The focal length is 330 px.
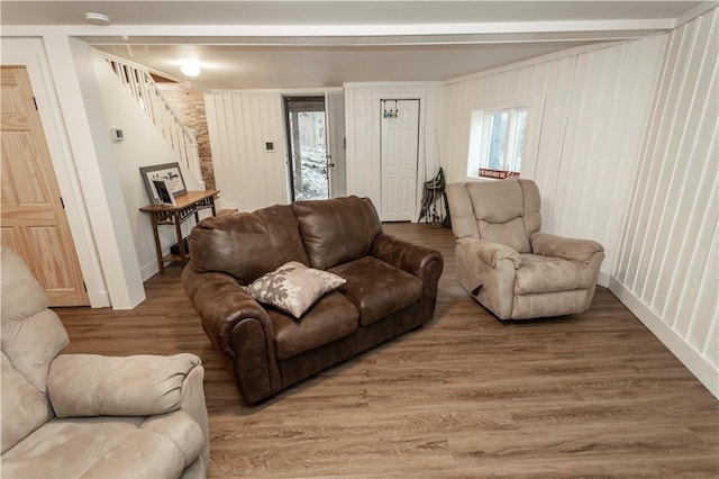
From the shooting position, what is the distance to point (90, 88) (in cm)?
255

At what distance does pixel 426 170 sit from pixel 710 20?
3.58m

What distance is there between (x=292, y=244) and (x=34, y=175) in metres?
2.17

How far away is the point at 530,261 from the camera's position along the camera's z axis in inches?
101

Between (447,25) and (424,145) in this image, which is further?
(424,145)

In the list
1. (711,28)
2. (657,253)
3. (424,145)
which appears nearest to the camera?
(711,28)

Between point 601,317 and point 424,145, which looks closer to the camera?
point 601,317

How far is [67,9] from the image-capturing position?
80.6 inches

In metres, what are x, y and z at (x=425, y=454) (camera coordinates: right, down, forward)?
(0.31, 1.02, 1.57)

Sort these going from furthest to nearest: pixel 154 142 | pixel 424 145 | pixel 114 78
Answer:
pixel 424 145
pixel 154 142
pixel 114 78

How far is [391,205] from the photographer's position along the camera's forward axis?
5633mm

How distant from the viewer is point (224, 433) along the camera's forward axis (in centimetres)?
171

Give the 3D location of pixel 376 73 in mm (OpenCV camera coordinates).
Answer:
(230, -2191, 4387)

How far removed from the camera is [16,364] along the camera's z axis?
3.97 ft

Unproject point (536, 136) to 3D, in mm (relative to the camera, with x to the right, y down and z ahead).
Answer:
(1981, -1151, 3715)

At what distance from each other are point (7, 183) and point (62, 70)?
1040 millimetres

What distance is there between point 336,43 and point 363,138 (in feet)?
8.86

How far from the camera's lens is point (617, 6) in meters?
2.14

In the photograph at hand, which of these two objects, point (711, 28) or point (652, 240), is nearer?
point (711, 28)

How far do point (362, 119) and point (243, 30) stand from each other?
2962 mm

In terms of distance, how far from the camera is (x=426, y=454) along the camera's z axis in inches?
61.8

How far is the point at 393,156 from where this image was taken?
539cm

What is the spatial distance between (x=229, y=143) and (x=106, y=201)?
3277 mm
